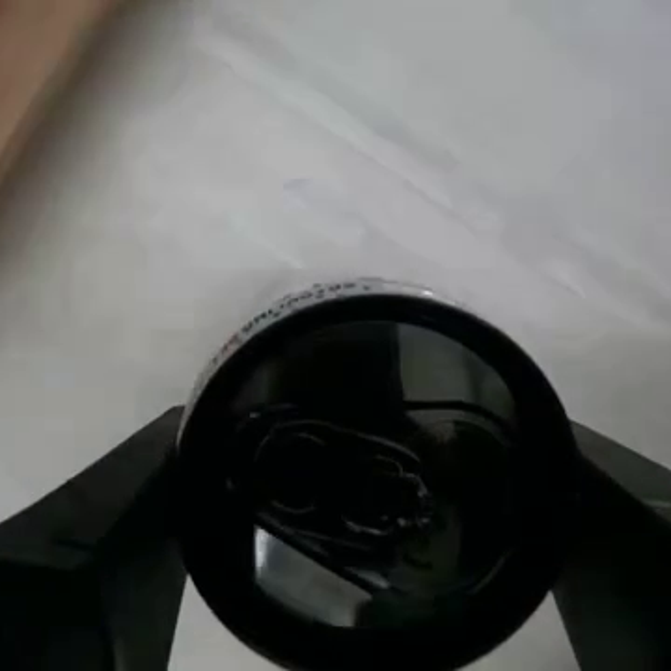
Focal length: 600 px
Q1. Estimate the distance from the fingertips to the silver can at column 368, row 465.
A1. The silver can at column 368, row 465 is 30 mm away.

